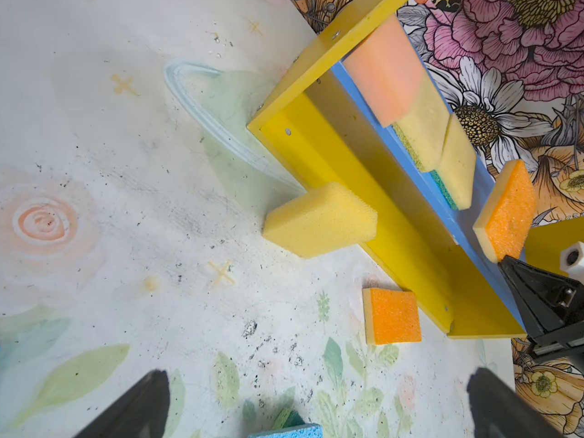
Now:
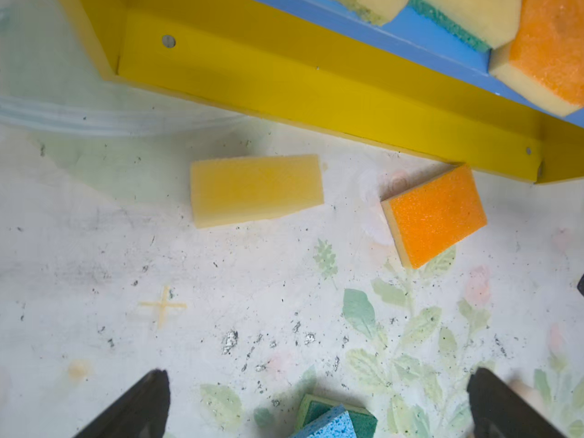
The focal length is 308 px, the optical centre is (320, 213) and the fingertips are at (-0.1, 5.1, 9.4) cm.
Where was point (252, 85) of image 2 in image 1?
[315, 177]
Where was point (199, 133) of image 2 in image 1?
[281, 184]
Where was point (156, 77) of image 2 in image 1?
[275, 143]
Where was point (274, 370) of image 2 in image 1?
[269, 373]
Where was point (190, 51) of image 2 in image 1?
[295, 143]
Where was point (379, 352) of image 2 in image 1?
[339, 406]
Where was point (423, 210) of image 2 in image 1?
[388, 306]
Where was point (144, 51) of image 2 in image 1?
[273, 128]
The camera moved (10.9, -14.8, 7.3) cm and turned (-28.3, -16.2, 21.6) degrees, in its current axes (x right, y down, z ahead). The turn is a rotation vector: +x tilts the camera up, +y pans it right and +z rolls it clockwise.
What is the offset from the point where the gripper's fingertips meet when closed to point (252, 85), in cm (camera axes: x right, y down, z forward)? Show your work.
Match in image 1: (315, 177)
Lens distortion: small
With the camera's turn undone = (315, 177) rotated by (28.3, 16.2, -21.6) degrees = (362, -17)
Shift in x = 362 - 252 = 110 px
Pixels from centre = 362 - 320 = 42 px
Depth = (focal length × move right - pixels from centre × move ahead) / shift = (308 × 10.9 - 42 × 7.3) / 110 = (3357.2 - 306.6) / 110 = 3050.6 / 110 = 27.7 cm
Right of the camera ≈ -6.1 cm
Down from the camera ≈ -10.8 cm
Offset = (right, down, depth) - fingertips = (-6.1, -10.8, 27.7) - (-0.1, 5.1, 9.4) = (-6.0, -15.9, 18.3) cm
Between the fingers? no
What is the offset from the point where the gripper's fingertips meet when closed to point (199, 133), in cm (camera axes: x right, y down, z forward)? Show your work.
Match in image 1: (281, 184)
Lens distortion: small
With the camera's turn undone = (281, 184) rotated by (28.3, 16.2, -21.6) degrees = (327, 14)
Shift in x = 327 - 199 = 128 px
Pixels from centre = 327 - 320 = 7 px
Depth = (focal length × move right - pixels from centre × move ahead) / shift = (308 × 10.9 - 7 × 7.3) / 128 = (3357.2 - 51.1) / 128 = 3306.1 / 128 = 25.8 cm
Right of the camera ≈ -10.1 cm
Down from the camera ≈ -6.3 cm
Offset = (right, down, depth) - fingertips = (-10.1, -6.3, 25.8) - (-0.1, 5.1, 9.4) = (-10.0, -11.4, 16.4) cm
Between the fingers? no
